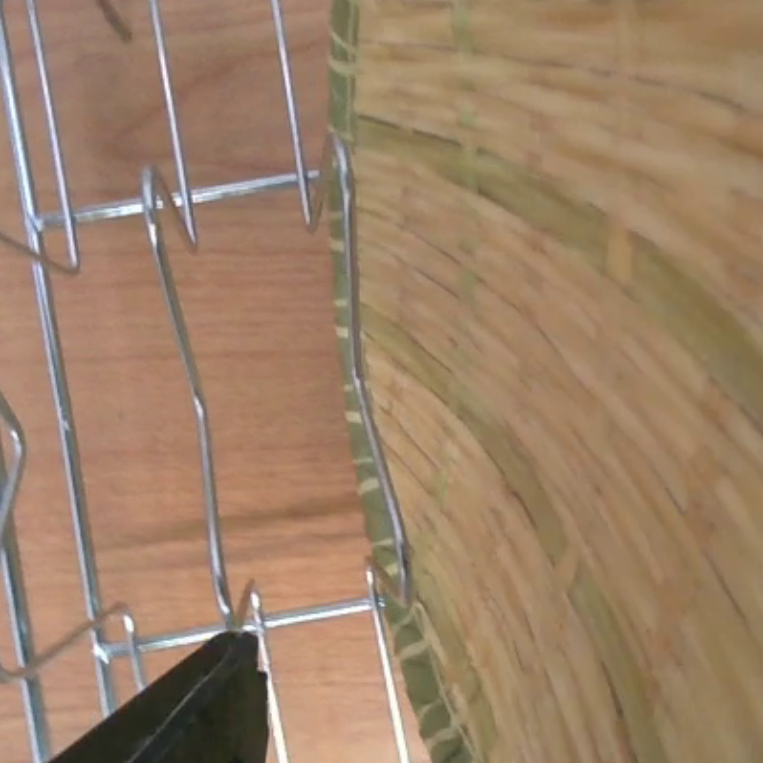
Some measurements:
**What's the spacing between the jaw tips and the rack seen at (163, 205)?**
6.8 in

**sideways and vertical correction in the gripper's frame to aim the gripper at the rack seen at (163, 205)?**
3.4 in left and 1.4 in up

